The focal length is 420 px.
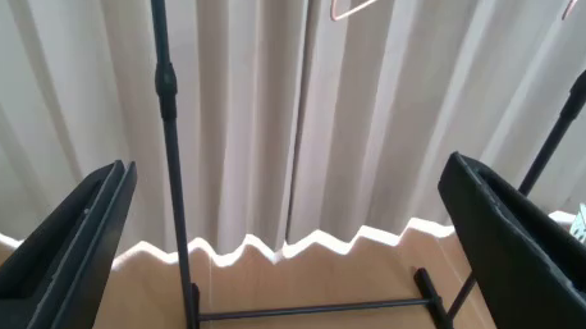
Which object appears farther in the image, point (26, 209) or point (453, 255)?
point (453, 255)

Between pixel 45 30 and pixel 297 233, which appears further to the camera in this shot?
pixel 297 233

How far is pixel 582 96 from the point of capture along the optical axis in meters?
0.795

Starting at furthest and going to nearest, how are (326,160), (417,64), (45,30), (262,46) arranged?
(326,160) > (417,64) > (262,46) > (45,30)

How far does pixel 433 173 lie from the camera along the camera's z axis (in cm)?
144.8

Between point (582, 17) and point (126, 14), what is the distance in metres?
1.130

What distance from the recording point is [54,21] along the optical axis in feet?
2.889

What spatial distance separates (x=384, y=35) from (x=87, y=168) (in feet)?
2.805

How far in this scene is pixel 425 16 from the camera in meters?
1.078

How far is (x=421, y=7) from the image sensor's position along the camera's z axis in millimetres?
1062

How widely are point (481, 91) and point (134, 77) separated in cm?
96.0

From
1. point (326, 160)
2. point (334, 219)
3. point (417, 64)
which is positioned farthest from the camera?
point (334, 219)

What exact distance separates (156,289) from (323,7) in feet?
3.162

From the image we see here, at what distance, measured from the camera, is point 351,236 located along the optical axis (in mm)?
1505

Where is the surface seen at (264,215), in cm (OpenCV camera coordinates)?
(-9.8, 17.0, 137.9)

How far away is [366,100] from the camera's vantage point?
116.1 cm

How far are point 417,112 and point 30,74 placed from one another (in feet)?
3.371

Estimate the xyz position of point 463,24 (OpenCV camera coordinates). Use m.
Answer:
(0.411, -0.337, 1.073)

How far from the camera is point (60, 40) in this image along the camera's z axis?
2.971 ft

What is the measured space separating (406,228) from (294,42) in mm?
904

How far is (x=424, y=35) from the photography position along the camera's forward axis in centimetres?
110.8

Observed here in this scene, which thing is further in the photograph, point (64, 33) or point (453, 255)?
point (453, 255)

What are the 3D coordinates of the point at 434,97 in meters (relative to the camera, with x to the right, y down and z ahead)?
(0.386, -0.182, 1.204)
